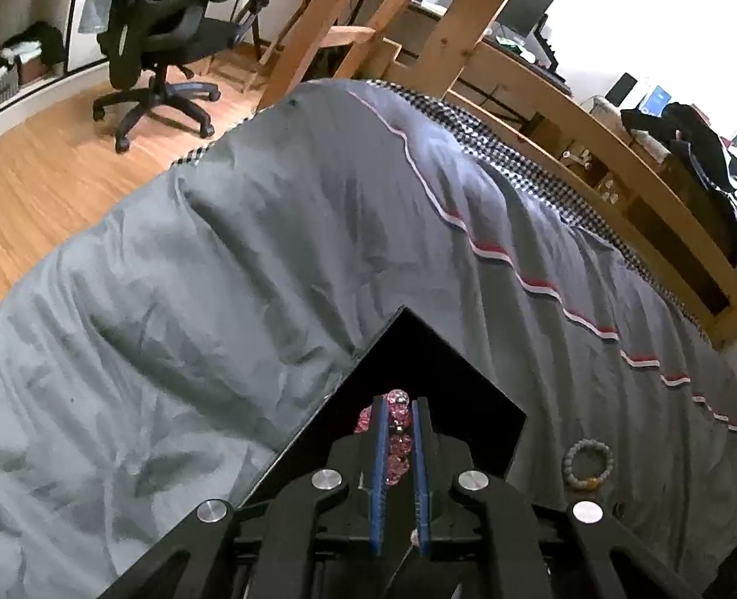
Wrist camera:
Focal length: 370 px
Between the surface at 431,214 and the surface at 424,571, the one more in the foreground is the surface at 424,571.
Between the surface at 642,387 and the surface at 363,38, the more distant from the lens is the surface at 363,38.
From the viewpoint of this photo, the surface at 622,218 is 71 cm away.
The surface at 321,236 lies at roughly 24 cm from the camera.
From the viewpoint of this photo, the surface at 594,580 is 4 cm away.
As the crow flies, the surface at 594,580 to the surface at 424,571 is 18 cm.
